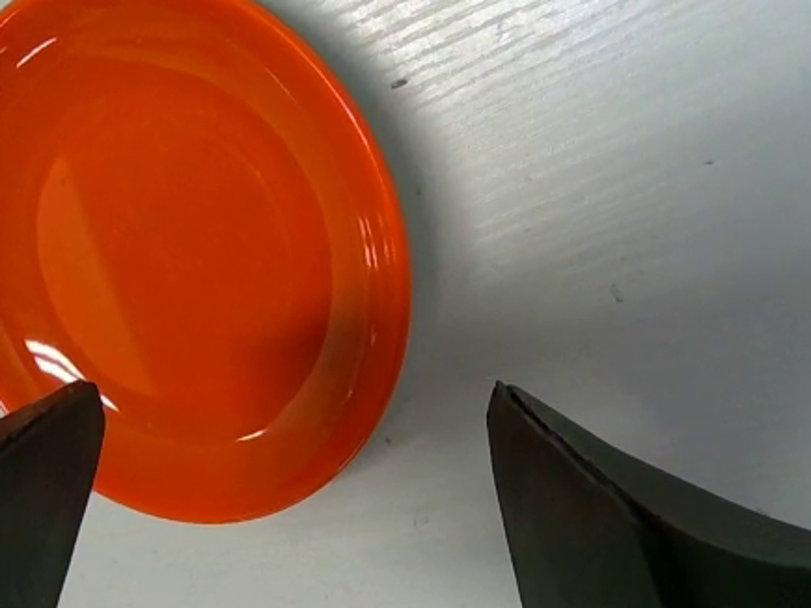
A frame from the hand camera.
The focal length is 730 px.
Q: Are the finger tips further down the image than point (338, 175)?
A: Yes.
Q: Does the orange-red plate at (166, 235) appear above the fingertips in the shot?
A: Yes.
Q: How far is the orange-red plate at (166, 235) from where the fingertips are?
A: The fingertips are 82 mm from the orange-red plate at (166, 235).
